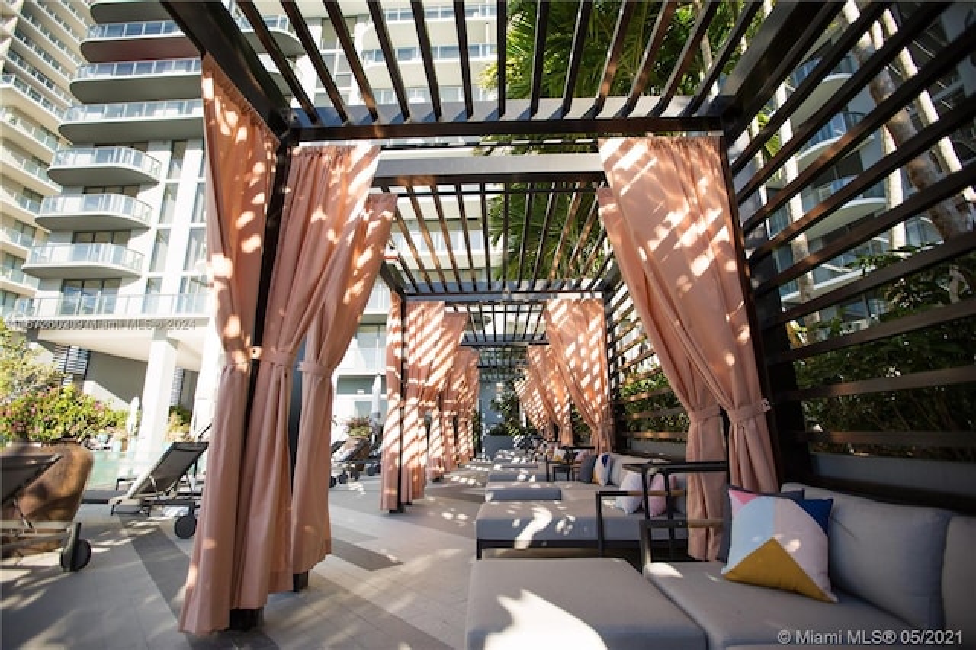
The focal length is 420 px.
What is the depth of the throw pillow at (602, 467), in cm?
479.7
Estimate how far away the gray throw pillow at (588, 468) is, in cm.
524.2
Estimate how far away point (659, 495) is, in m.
3.076
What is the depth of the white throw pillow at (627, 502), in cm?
326.8
